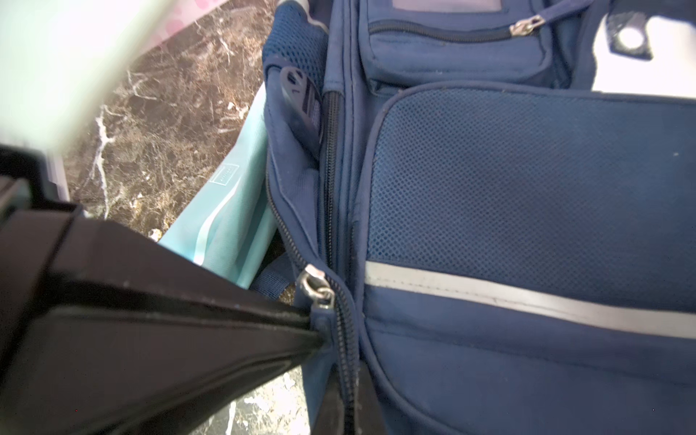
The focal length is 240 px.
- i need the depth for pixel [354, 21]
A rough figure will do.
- 0.15 meters.
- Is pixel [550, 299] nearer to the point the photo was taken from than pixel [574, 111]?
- Yes.
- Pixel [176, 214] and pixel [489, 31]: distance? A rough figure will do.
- 0.31 meters.
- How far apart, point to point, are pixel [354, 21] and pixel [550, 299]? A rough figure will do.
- 0.17 meters.
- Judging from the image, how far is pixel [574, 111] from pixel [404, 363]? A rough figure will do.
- 0.14 meters.
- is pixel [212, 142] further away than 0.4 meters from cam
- No.
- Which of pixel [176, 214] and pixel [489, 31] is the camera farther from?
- Pixel [176, 214].
